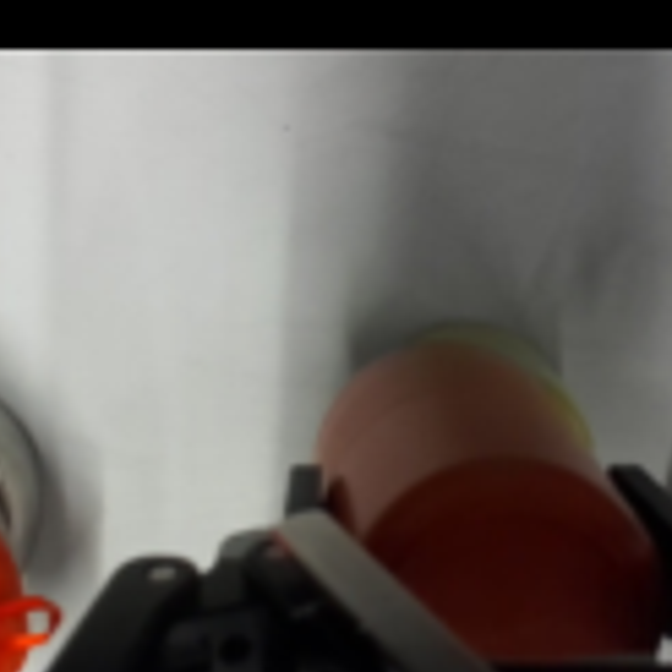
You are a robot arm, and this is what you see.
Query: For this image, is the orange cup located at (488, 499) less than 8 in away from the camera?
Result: Yes
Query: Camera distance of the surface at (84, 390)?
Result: The camera is 279 mm from the surface at (84, 390).
